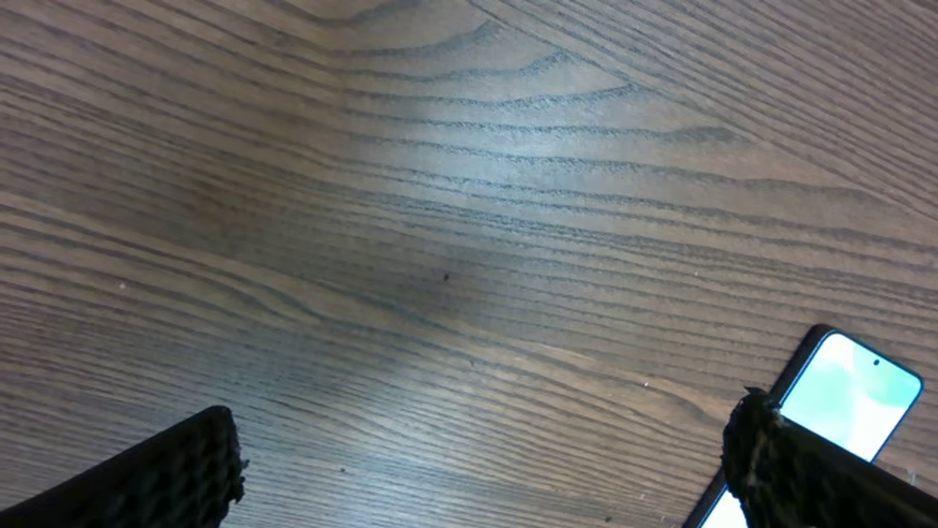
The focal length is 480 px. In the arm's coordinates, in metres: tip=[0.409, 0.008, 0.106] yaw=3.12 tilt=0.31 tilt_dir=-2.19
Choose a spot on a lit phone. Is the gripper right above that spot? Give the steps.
Lit phone: at (849, 396)
Where the gripper would land: (423, 291)
Error right in the image ≈ 0.219 m
Error up in the image ≈ -0.062 m
Image right, in the arm's axes = (cos(yaw), sin(yaw)) = (cos(3.12), sin(3.12)) = (-1.000, 0.022)
Image up, in the arm's axes = (-sin(yaw), cos(yaw)) = (-0.022, -1.000)
Move = error right · image right + error up · image up = 0.219 · (-1.000, 0.022) + (-0.062) · (-0.022, -1.000) = (-0.218, 0.067) m
Goal = tip + move = (0.409, 0.008) + (-0.218, 0.067) = (0.191, 0.075) m
Distance to move = √((-0.218)² + 0.067²) = 0.228 m
Lined up (within 0.02 m)? 0.228 ≥ 0.02, so no
